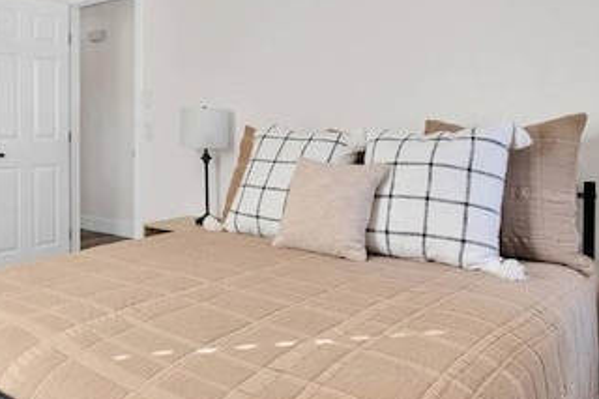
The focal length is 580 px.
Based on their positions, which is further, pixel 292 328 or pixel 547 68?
pixel 547 68

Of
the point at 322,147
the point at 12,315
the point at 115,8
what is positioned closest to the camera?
the point at 12,315

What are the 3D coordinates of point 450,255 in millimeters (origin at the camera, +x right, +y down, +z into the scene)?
(480, 179, 2093)

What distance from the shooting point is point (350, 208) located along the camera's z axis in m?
2.16

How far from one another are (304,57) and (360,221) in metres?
1.31

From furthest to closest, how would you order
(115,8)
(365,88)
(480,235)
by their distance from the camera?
(115,8) > (365,88) > (480,235)

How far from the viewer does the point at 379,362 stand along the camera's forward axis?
1.18m

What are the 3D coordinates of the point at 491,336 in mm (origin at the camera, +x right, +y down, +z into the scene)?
(399, 290, 1396)

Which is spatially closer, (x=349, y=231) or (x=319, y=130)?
(x=349, y=231)

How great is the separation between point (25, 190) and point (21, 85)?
0.76 m

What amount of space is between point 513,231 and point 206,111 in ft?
5.59

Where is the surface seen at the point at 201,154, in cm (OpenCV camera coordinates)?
(-62, -28, 355)

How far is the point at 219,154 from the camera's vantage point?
11.5 feet

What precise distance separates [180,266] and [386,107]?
1467 mm

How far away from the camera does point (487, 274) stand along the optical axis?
200 cm

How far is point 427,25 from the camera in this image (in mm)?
2786

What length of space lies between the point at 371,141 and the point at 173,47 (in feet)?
5.84

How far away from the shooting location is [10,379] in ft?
3.60

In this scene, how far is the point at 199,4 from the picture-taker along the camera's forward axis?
11.4ft

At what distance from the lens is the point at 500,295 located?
1738mm

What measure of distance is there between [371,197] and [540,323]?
2.49ft

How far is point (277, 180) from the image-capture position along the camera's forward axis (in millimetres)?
2488

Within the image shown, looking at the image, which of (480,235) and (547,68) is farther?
(547,68)
